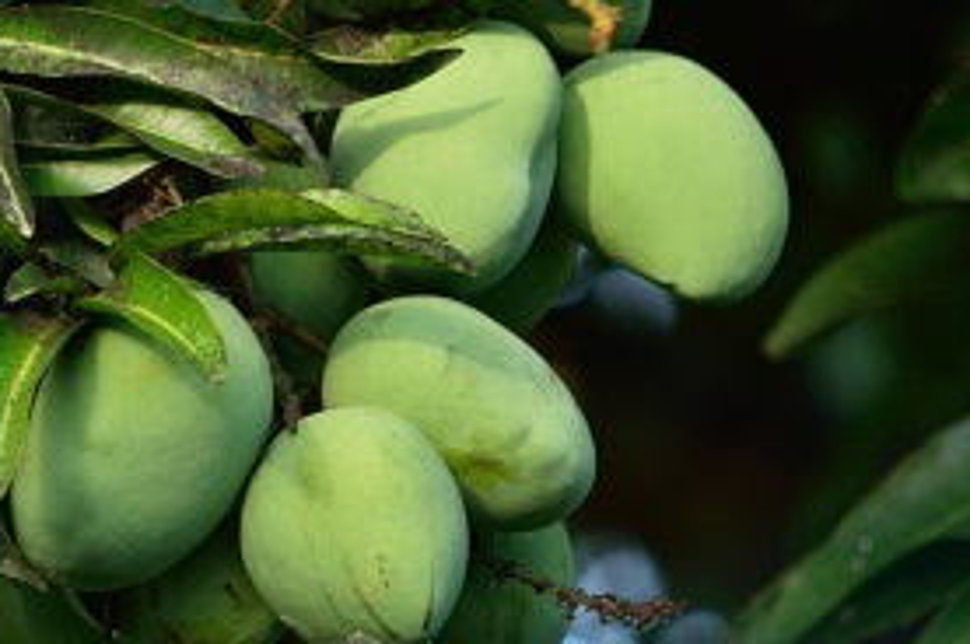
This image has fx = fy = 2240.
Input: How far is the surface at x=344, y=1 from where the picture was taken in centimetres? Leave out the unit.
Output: 82.3
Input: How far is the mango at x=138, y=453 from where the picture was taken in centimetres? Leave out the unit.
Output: 73.5
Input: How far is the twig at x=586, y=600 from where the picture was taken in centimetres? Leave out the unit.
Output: 80.1
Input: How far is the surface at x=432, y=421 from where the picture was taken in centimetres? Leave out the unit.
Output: 78.3
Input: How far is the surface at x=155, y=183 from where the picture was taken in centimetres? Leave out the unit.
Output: 79.8
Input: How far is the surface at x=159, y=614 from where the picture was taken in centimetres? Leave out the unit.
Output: 81.6
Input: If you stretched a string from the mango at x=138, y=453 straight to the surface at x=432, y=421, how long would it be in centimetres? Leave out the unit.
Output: 11.3
